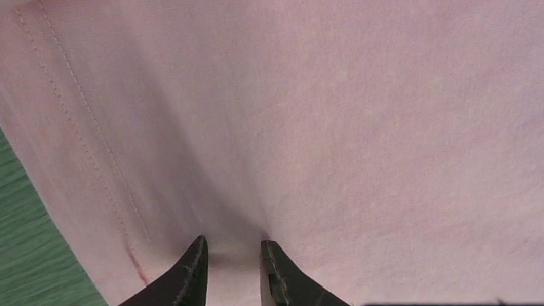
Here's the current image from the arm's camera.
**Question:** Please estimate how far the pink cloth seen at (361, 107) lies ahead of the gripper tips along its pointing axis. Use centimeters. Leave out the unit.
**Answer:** 2.3

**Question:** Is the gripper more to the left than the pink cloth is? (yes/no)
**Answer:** yes

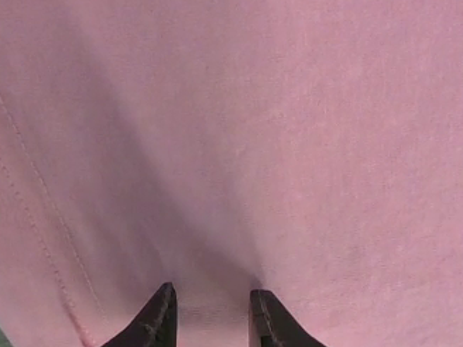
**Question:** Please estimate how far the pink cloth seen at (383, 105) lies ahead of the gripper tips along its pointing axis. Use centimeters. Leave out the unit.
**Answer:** 2.4

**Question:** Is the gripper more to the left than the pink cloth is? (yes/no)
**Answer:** yes

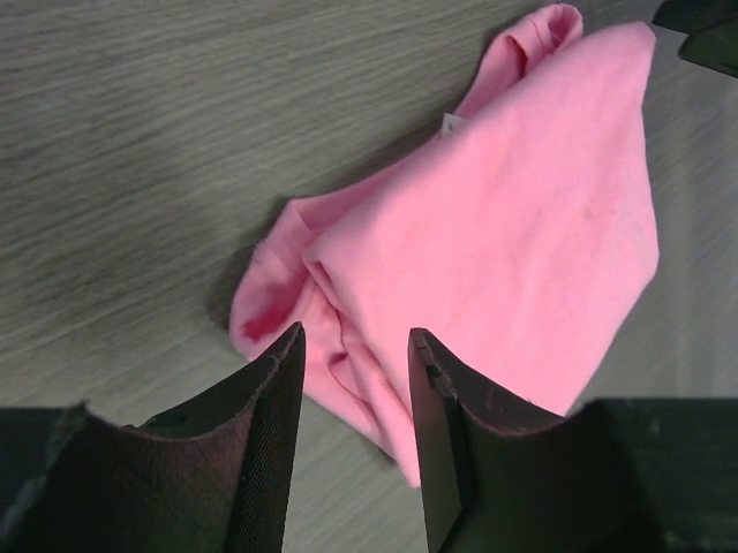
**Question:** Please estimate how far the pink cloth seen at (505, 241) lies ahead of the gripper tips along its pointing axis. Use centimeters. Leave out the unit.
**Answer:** 7.9

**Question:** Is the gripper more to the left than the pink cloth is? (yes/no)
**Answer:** yes

